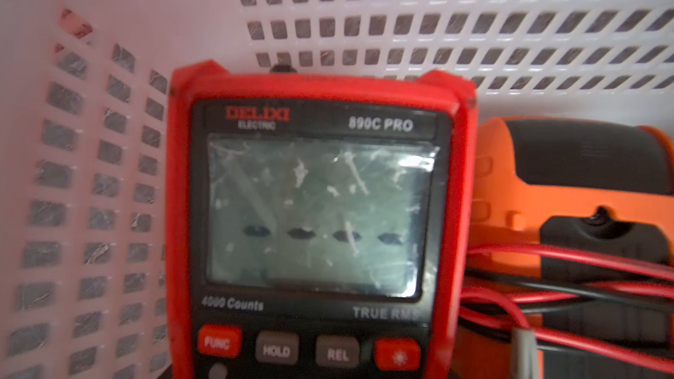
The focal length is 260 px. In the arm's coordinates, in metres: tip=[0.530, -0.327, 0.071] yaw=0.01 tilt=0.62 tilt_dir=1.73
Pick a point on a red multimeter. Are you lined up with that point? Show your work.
Red multimeter: at (310, 324)
Spot straight below the gripper: (304, 360)
Offset right in the picture ≈ 0.005 m
Offset up in the picture ≈ 0.020 m
Picture right, in the arm's axes = (cos(yaw), sin(yaw)) = (cos(0.01), sin(0.01)) = (1.000, 0.010)
Picture up, in the arm's axes = (-sin(yaw), cos(yaw)) = (-0.010, 1.000)
Move = offset right × picture right + offset up × picture up = 0.005 × (1.000, 0.010) + 0.020 × (-0.010, 1.000) = (0.005, 0.020) m
Goal = tip + move = (0.530, -0.327) + (0.005, 0.020) = (0.535, -0.307) m
Length of the move = √(0.005² + 0.020²) = 0.021 m
Lined up (within 0.02 m)? 0.021 ≥ 0.02, so no
